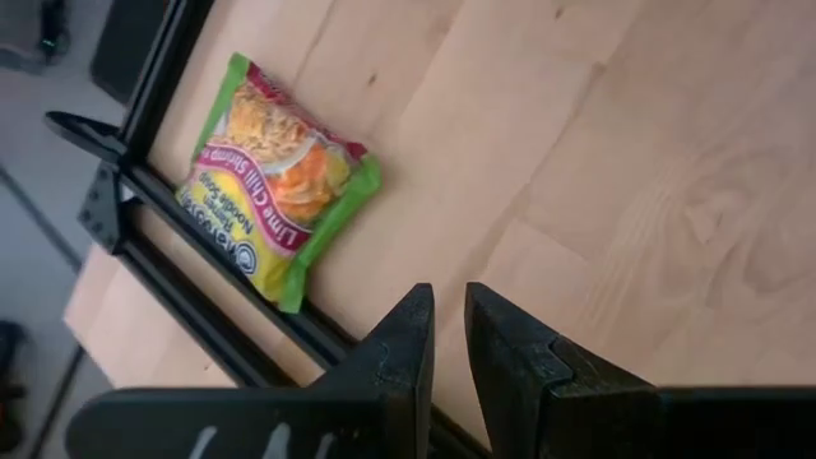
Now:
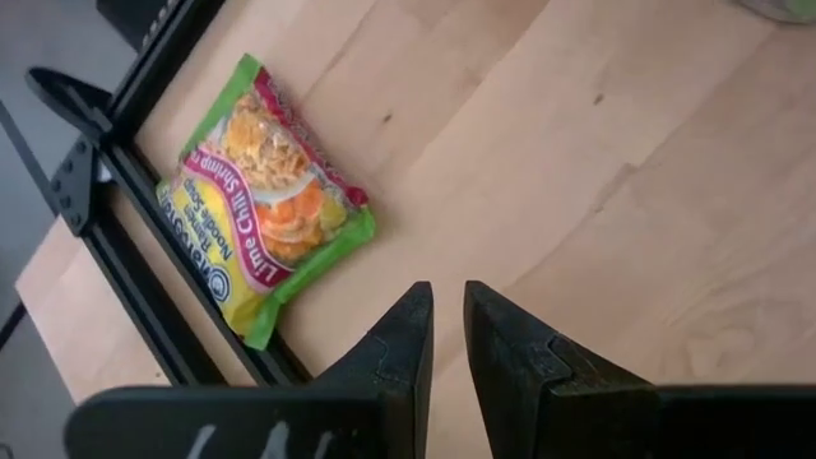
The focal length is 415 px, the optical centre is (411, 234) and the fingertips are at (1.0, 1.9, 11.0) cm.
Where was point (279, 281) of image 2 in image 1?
[301, 243]
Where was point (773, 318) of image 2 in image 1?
[758, 169]
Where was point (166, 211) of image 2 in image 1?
[187, 206]
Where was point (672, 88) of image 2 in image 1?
out of view
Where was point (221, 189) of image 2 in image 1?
[233, 172]
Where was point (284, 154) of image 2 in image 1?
[285, 127]
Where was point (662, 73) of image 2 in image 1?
out of view
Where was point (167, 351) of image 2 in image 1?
[212, 339]
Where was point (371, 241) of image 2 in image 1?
[378, 192]
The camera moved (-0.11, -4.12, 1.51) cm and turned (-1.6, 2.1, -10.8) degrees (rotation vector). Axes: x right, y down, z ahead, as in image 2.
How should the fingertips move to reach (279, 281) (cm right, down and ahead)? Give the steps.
In image 1: (301, 243)
Lens distortion: small
Corrected for the turn = (301, 243) rotated by (1.6, -2.1, 10.8) degrees = (286, 209)
Disparity in y = 209 - 281 = -72 px
Pixels from centre = 209 - 234 = -25 px
Depth = (focal length * move down - pixels from centre * move ahead) / disparity = (415 * (-4.12) - (-25) * 1.51) / (-72) = (-1709.8 - (-37.75)) / (-72) = -1672.05 / (-72) = 23.2 cm
Right of the camera = (x - centre x) * depth / focal length = (279 - 411) * 23.2 / 415 = -7.4 cm
Down from the camera = (y - centre y) * depth / focal length = (281 - 234) * 23.2 / 415 = 2.6 cm
Offset = (right, down, depth) - fingertips = (-7.4, 2.6, 23.2) - (1.0, 1.9, 11.0) = (-8.4, 0.7, 12.2) cm
Between the fingers? no
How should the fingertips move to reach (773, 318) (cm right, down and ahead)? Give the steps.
In image 1: (758, 169)
Lens distortion: small
Corrected for the turn = (758, 169) rotated by (1.6, -2.1, 10.8) degrees = (741, 222)
Disparity in y = 222 - 318 = -96 px
Pixels from centre = 222 - 234 = -12 px
Depth = (focal length * move down - pixels from centre * move ahead) / disparity = (415 * (-4.12) - (-12) * 1.51) / (-96) = (-1709.8 - (-18.12)) / (-96) = -1691.68 / (-96) = 17.6 cm
Right of the camera ~ 15.6 cm
Down from the camera ~ 3.6 cm
Offset = (right, down, depth) - fingertips = (15.6, 3.6, 17.6) - (1.0, 1.9, 11.0) = (14.6, 1.7, 6.6) cm
Between the fingers? no
